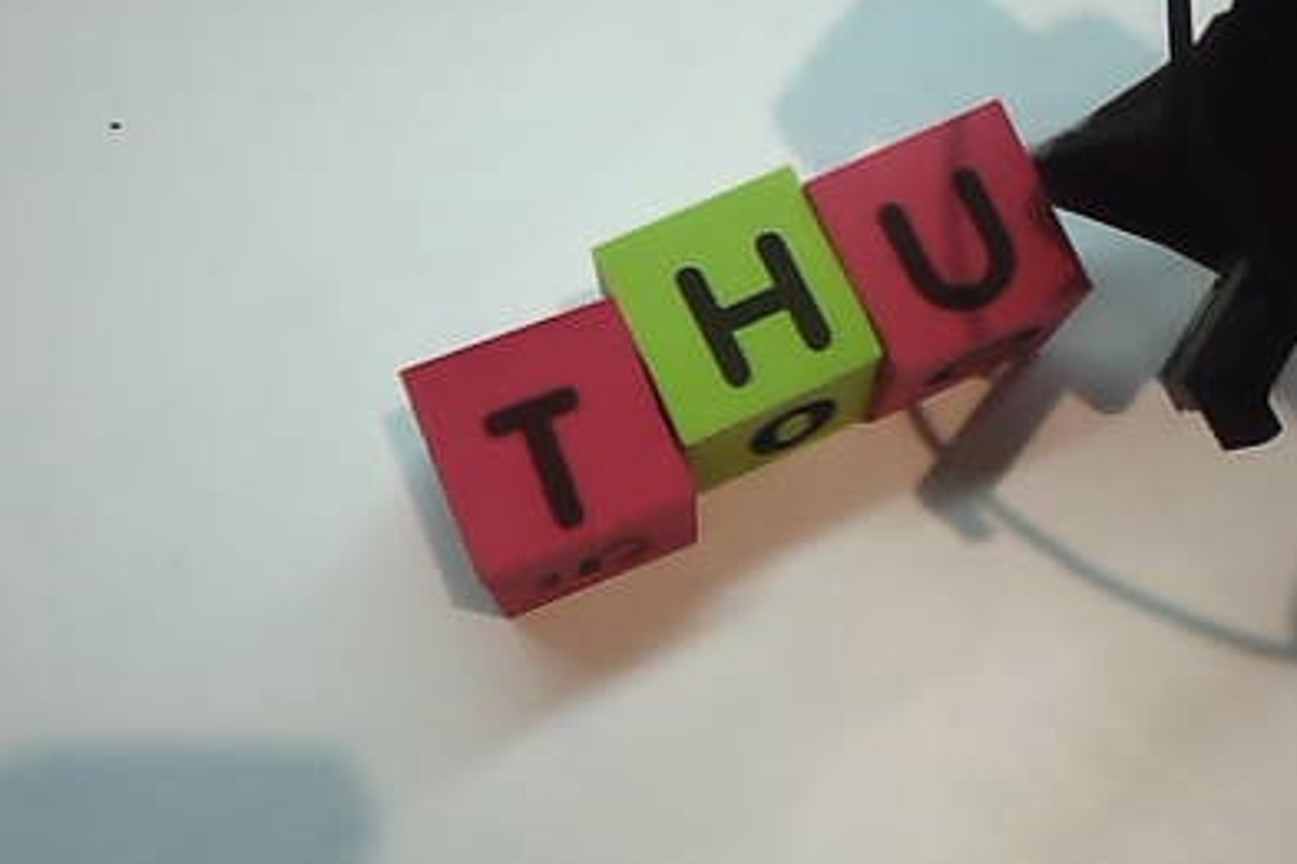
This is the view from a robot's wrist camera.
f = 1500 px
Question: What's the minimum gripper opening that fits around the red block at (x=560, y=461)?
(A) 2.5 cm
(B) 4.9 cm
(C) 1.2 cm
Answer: B

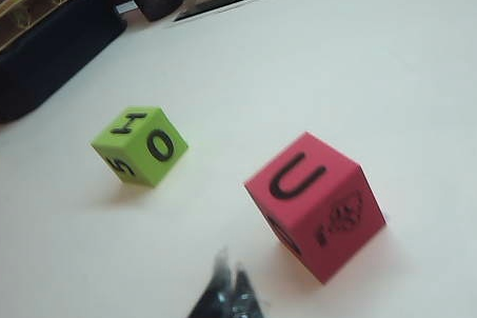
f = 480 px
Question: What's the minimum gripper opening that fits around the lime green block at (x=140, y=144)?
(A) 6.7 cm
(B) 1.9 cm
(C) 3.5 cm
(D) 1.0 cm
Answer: A

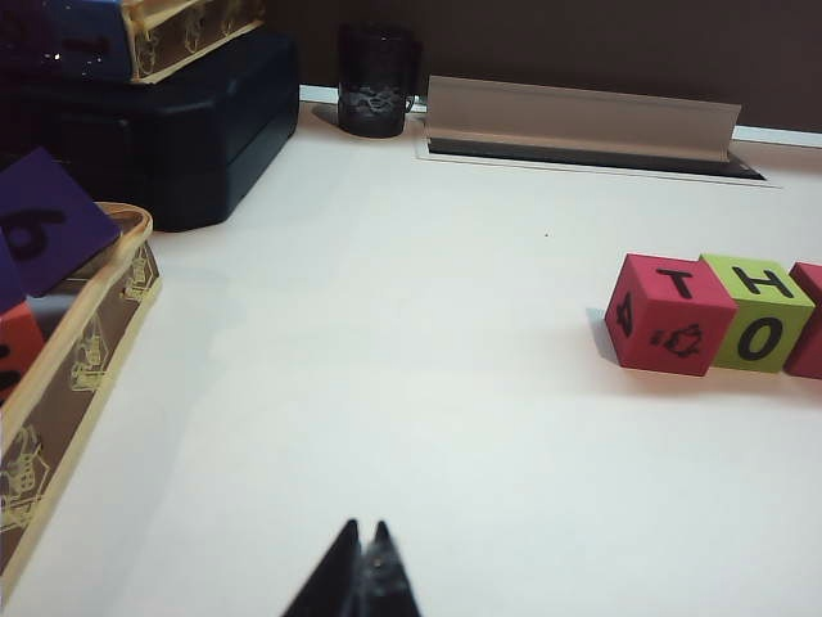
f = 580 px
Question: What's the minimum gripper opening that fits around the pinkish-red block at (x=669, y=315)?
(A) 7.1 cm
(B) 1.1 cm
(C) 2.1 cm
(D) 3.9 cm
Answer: A

